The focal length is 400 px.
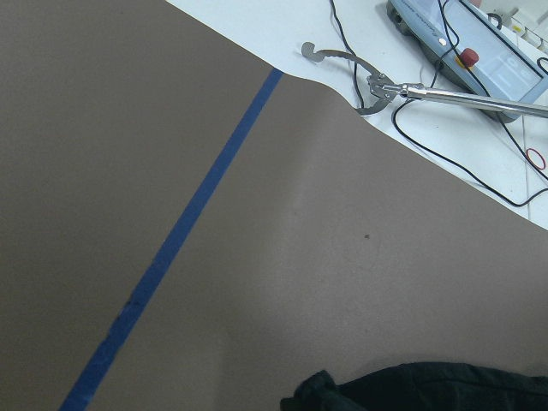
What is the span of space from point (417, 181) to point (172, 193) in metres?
0.22

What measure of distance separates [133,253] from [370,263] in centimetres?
16.5

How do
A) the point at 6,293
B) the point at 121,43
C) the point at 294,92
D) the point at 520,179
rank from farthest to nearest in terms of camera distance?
the point at 520,179 > the point at 294,92 > the point at 121,43 > the point at 6,293

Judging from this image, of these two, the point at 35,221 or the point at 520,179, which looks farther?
the point at 520,179

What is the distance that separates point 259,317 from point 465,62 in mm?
604

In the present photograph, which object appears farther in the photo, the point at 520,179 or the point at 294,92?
the point at 520,179

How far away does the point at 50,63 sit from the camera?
0.27 meters

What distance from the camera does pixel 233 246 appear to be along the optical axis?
0.26 metres

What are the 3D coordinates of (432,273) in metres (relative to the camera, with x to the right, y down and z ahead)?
(0.124, 0.051, 0.311)

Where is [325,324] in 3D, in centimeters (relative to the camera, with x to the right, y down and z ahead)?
(3.3, 7.5, 25.6)

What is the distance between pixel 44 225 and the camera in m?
0.22

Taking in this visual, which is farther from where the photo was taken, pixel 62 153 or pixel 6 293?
pixel 62 153

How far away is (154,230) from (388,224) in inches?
7.10

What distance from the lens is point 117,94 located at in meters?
0.28

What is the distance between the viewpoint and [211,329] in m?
0.23

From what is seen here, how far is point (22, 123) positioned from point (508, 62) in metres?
0.80

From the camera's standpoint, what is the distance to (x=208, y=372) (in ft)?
0.71

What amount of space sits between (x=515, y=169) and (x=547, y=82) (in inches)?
10.03

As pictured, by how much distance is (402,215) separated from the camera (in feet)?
1.08

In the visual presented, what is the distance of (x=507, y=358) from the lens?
0.30 m

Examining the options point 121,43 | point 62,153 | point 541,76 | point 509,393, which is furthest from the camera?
point 541,76

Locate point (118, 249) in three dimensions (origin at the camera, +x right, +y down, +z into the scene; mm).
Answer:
(-90, 24, 229)

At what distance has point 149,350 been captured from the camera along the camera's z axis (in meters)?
0.21
